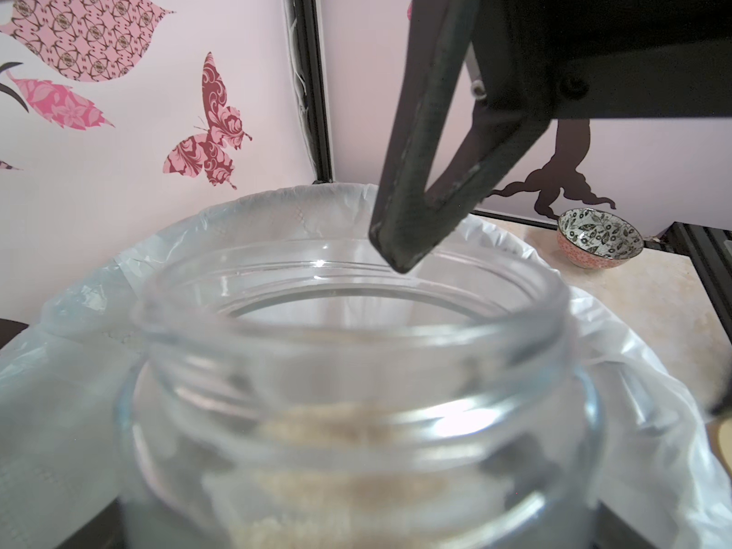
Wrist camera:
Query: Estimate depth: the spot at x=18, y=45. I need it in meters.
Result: 0.235 meters
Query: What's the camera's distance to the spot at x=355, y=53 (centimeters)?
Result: 58.6 centimeters
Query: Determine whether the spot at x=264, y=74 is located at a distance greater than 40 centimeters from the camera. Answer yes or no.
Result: Yes
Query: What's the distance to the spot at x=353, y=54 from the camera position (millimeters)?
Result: 590 millimeters
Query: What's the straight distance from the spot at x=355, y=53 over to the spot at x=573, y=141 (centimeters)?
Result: 44.5 centimeters
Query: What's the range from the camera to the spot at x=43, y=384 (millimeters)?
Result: 125 millimeters
